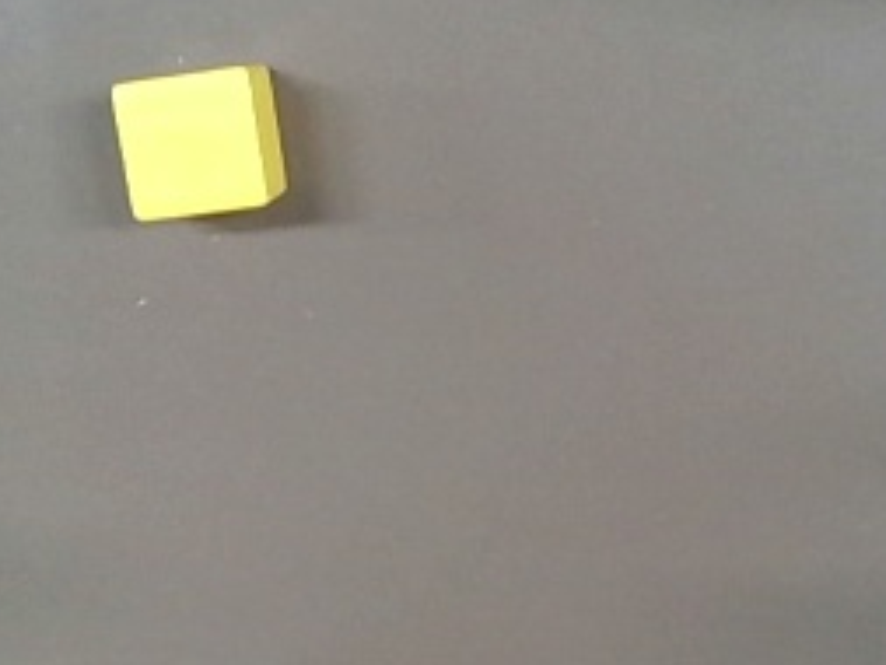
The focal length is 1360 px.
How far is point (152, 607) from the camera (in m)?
0.579
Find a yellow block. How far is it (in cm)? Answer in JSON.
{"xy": [201, 141], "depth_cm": 47.4}
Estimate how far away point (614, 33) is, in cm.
50.5
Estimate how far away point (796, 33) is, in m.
0.499
